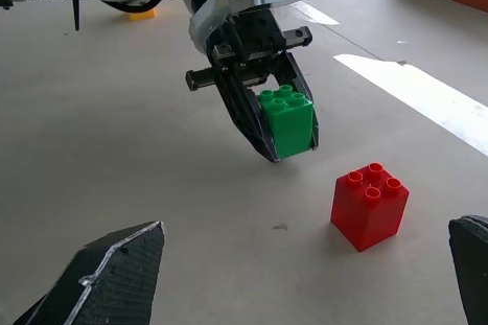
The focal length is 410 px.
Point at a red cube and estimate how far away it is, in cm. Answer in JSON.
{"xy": [370, 198], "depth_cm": 21.3}
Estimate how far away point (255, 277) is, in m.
0.222
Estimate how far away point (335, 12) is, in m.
0.515
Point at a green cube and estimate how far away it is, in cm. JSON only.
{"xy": [286, 108], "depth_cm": 26.5}
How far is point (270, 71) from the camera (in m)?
0.300
